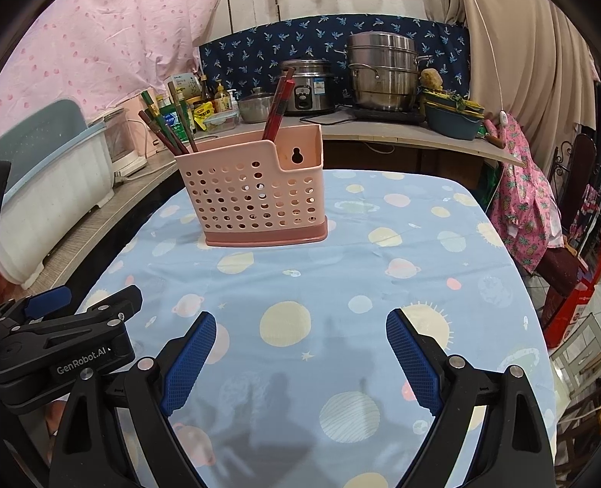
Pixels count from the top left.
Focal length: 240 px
From the look of it, the point at (355,379) is 177 millimeters from the camera.
Looking through the camera, the point at (260,157) is about 251 millimeters away.
Relative to the camera, the point at (478,265) sits at a depth of 251 millimeters.
